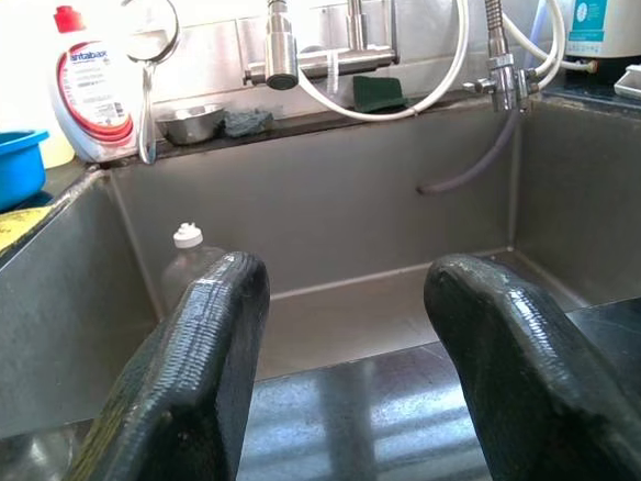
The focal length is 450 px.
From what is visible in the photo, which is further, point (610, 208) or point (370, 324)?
point (370, 324)

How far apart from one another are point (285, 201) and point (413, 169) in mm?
166

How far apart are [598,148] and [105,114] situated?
515mm

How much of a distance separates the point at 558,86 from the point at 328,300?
38.2 centimetres

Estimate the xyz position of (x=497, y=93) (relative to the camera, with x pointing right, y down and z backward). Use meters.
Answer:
(0.171, -0.142, -0.426)

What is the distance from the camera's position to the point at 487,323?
74 millimetres

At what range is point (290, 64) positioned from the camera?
0.299m

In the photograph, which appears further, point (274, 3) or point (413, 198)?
point (413, 198)

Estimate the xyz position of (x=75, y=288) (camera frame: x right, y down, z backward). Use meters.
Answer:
(-0.207, 0.040, -0.373)

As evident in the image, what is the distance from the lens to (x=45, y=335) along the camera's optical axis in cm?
31.2

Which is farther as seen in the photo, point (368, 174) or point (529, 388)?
point (368, 174)

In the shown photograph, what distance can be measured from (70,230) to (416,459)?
380mm

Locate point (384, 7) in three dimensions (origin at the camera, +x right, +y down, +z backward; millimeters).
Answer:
(77, -279, -527)

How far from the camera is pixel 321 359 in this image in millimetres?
504

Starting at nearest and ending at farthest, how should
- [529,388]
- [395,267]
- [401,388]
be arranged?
[529,388] → [401,388] → [395,267]

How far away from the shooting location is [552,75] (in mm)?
445

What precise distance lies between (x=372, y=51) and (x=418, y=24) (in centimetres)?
8.0

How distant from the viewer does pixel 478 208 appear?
601 millimetres

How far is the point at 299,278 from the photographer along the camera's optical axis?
60.1cm

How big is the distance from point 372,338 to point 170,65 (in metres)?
0.396

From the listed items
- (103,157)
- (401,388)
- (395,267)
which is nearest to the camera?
(401,388)

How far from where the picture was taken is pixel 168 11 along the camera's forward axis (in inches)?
19.02

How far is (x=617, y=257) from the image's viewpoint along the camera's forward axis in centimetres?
44.3
